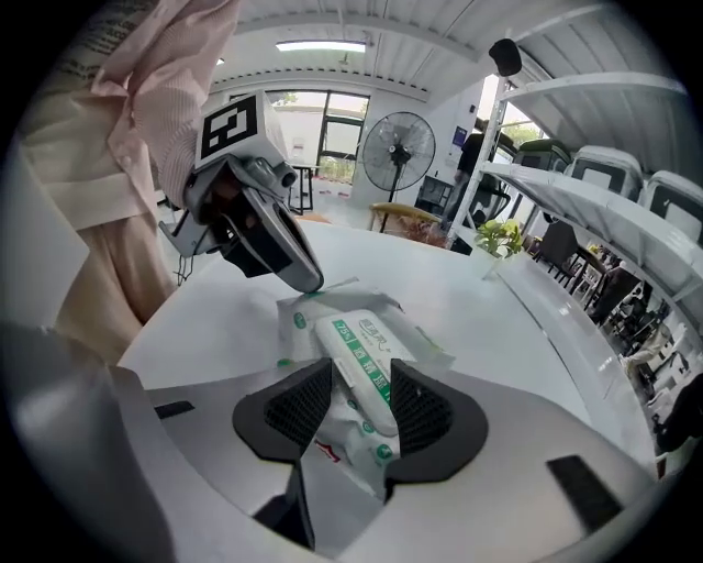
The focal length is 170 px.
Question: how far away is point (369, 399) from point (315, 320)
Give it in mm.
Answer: approx. 76 millimetres

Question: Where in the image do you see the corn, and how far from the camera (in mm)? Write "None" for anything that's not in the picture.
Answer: None

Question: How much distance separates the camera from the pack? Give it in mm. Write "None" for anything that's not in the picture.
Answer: approx. 115 millimetres

